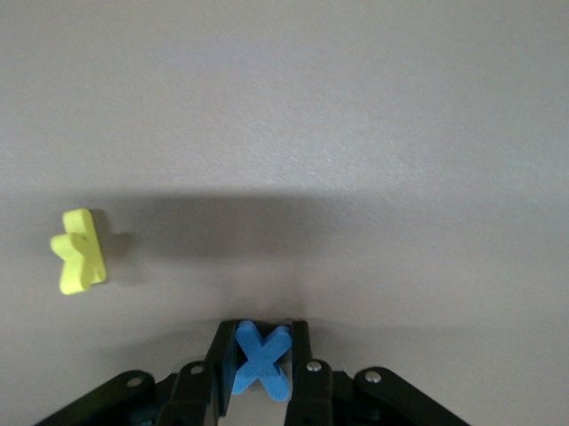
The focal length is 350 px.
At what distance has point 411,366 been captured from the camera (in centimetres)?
16.3

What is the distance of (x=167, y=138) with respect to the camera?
152 millimetres

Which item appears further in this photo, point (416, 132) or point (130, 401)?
point (416, 132)

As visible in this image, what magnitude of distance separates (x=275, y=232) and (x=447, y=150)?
8.8 cm

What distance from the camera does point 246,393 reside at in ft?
0.528

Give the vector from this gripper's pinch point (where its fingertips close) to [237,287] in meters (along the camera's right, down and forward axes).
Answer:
(-0.011, -0.026, -0.006)

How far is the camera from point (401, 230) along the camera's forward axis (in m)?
0.159

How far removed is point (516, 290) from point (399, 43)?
129 millimetres

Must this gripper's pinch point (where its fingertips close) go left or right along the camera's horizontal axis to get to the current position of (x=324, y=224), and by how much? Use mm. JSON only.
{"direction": "right", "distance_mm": 28}

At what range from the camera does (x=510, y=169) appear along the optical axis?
6.28 inches

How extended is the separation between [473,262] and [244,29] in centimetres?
14.9

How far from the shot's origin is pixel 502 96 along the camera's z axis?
15.7 centimetres

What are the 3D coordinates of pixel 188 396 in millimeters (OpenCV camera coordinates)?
(-28, 53, 99)

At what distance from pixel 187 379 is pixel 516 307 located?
152 millimetres

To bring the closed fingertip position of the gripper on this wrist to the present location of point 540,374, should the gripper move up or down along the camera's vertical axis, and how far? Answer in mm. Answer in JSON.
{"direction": "down", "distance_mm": 19}

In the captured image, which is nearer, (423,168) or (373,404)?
(373,404)

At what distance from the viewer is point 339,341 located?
0.529 ft

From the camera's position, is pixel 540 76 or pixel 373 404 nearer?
pixel 373 404

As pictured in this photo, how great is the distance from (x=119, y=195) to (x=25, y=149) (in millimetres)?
45

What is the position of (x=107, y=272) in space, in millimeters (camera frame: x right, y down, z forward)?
(-81, 26, 155)

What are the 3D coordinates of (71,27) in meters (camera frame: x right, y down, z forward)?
(-0.093, -0.081, 0.147)

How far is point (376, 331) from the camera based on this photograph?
0.162 metres

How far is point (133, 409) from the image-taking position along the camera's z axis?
102mm

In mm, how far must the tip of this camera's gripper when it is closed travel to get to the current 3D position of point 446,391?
92

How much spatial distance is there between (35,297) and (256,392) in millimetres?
110
